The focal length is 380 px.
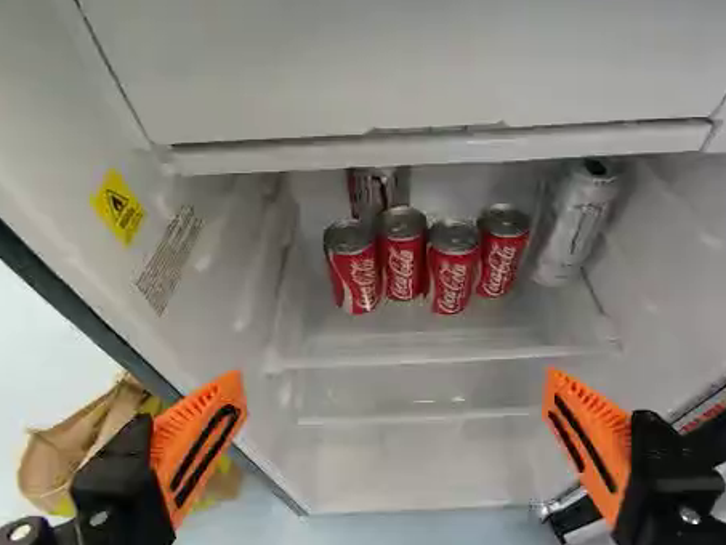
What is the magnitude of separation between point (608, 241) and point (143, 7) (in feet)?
1.456

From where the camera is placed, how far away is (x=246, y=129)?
0.734 feet

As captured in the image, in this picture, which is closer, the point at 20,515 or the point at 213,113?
the point at 213,113

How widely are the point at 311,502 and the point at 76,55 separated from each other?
2.108 feet

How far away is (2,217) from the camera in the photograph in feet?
0.541

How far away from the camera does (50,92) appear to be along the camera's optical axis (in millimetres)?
178

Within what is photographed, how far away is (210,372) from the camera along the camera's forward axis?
0.307 metres

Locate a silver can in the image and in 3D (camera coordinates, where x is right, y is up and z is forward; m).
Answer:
(572, 223), at (0.217, 0.050, 0.382)

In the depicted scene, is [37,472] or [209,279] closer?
[209,279]

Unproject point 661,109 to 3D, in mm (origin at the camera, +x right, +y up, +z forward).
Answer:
(173, 94, 213)

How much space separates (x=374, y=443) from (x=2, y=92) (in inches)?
25.59

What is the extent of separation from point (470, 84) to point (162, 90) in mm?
158

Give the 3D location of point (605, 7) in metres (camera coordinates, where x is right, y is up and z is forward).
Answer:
(0.113, 0.123, 0.175)

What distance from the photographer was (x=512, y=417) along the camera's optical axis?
0.636 metres

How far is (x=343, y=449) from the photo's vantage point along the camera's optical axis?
0.658 m

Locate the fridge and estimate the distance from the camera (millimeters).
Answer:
(446,18), 180 millimeters

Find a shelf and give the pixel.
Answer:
(423,337)

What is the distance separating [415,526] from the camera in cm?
61.3

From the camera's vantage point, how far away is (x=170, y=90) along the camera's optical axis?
207 mm

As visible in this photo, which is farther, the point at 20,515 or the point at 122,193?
the point at 20,515
